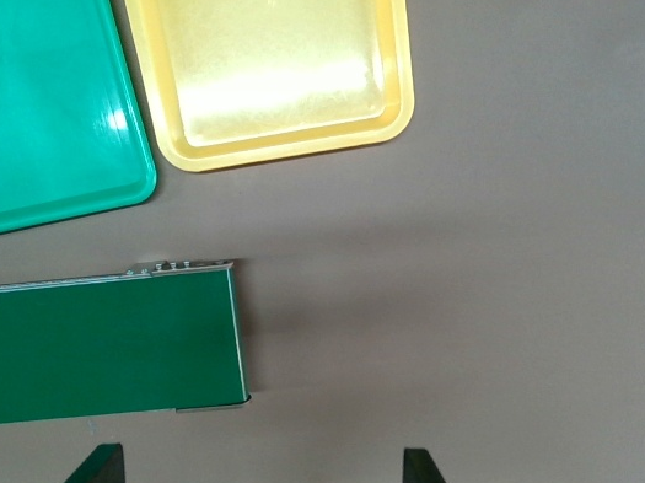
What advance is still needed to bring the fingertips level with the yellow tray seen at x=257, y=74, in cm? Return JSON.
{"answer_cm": 36.0}

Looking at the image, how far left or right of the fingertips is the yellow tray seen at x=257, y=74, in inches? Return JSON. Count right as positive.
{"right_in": -1.2}

